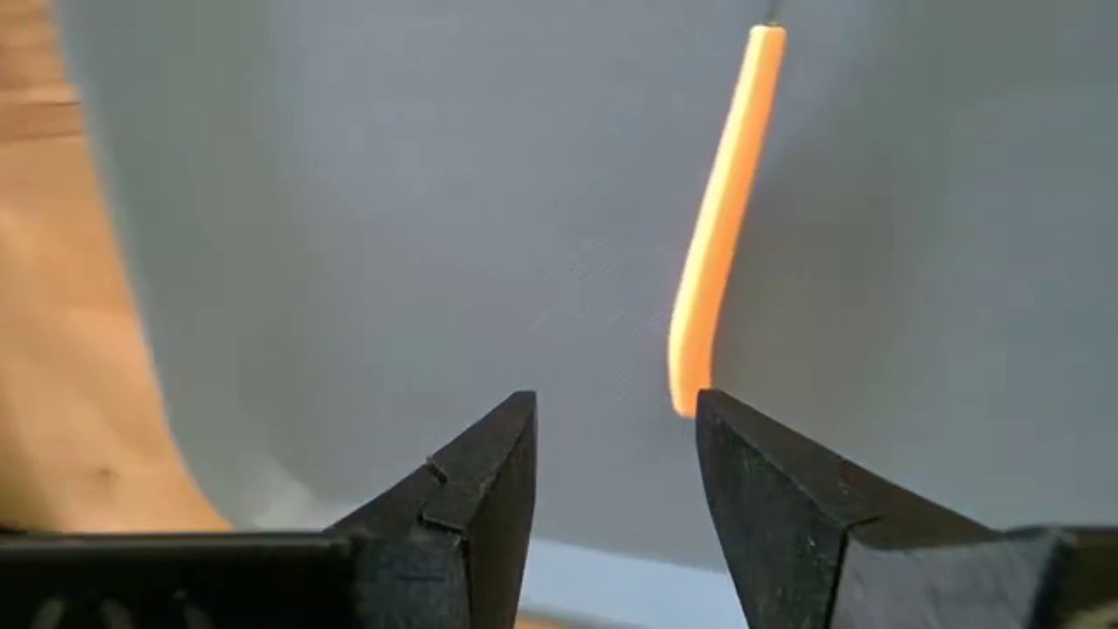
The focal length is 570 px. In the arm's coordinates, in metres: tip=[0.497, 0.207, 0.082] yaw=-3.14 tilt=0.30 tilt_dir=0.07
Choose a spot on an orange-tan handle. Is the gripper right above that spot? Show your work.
Orange-tan handle: at (746, 96)
Going straight down, the gripper lands at: (674, 294)
Offset right in the picture ≈ 0.015 m
Offset up in the picture ≈ 0.056 m
Picture right, in the arm's axes = (cos(yaw), sin(yaw)) = (cos(-3.14), sin(-3.14)) = (-1.000, -0.002)
Picture up, in the arm's axes = (-sin(yaw), cos(yaw)) = (0.002, -1.000)
Move = offset right × picture right + offset up × picture up = 0.015 × (-1.000, -0.002) + 0.056 × (0.002, -1.000) = (-0.015, -0.056) m
Target = tip + move = (0.497, 0.207) + (-0.015, -0.056) = (0.482, 0.151) m
Length of the move = √((-0.015)² + (-0.056)²) = 0.058 m
Lined up (within 0.02 m)? 0.058 ≥ 0.02, so no
